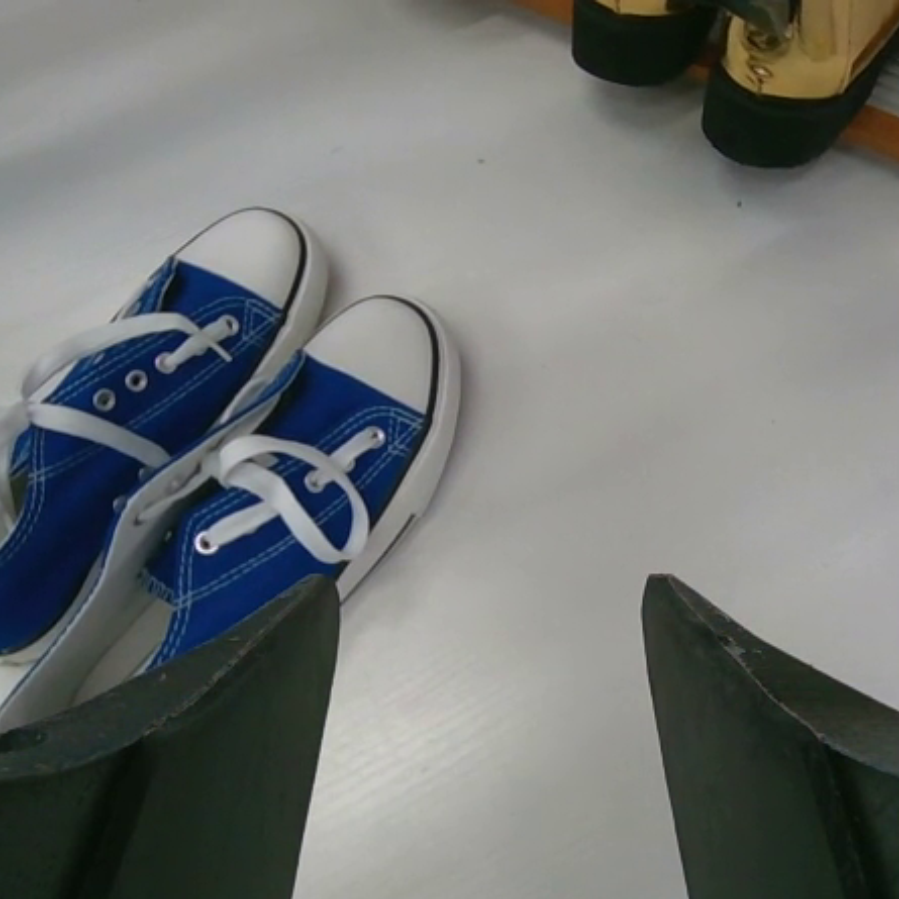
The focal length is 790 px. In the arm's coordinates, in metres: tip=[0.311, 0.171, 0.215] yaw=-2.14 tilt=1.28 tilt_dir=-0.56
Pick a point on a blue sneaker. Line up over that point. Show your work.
Blue sneaker: pixel (39, 475)
Going straight down, the gripper lands at: (511, 726)
Gap right in the picture: about -0.186 m
Gap up in the picture: about 0.089 m
Picture right, in the arm's axes = (cos(yaw), sin(yaw)) = (cos(-2.14), sin(-2.14)) = (-0.539, -0.842)
Picture up, in the arm's axes = (-sin(yaw), cos(yaw)) = (0.842, -0.539)
Move = gap right * picture right + gap up * picture up = -0.186 * (-0.539, -0.842) + 0.089 * (0.842, -0.539) = (0.175, 0.109) m
New position = tip + move = (0.311, 0.171) + (0.175, 0.109) = (0.486, 0.280) m
Length of the move = sqrt(0.175^2 + 0.109^2) = 0.206 m
Lined up to begin with (within 0.02 m)? 0.206 >= 0.02, so no
